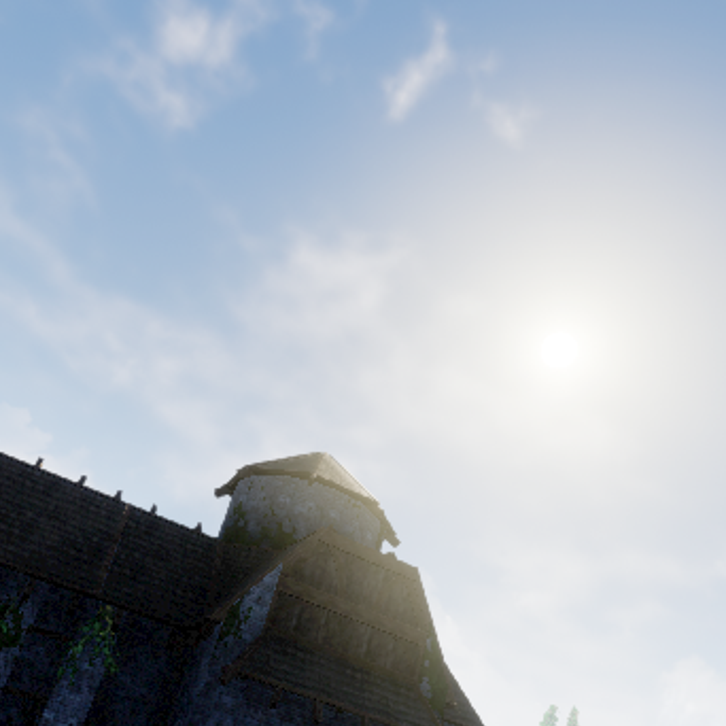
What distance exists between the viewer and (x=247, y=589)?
15723mm

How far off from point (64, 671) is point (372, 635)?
7.74 meters

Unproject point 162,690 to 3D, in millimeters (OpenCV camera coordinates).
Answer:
(-5276, 8715, 16441)

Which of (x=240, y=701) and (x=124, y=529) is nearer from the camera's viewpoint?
(x=240, y=701)

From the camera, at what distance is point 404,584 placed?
17821 millimetres

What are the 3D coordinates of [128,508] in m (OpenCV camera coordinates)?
(-7.01, 4.51, 19.56)

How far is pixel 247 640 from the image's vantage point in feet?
49.7

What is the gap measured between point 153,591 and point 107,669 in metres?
2.30

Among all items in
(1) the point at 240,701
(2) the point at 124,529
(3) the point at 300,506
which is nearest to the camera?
(1) the point at 240,701

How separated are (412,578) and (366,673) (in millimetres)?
2969

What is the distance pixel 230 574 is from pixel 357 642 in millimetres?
4734

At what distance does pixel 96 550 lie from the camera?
693 inches

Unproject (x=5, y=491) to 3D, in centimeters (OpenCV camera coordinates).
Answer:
(-969, 362, 1770)

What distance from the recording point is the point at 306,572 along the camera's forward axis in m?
16.7

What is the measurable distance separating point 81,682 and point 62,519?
4498mm

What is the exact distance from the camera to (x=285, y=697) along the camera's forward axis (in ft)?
49.2

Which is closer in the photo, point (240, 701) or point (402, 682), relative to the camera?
point (240, 701)

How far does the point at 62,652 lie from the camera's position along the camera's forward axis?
1561 centimetres

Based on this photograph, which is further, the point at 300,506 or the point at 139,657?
the point at 300,506

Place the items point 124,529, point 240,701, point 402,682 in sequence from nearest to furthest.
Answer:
1. point 240,701
2. point 402,682
3. point 124,529

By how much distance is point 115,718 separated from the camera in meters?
15.7

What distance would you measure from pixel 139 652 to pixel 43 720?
271 centimetres

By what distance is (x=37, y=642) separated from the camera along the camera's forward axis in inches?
618
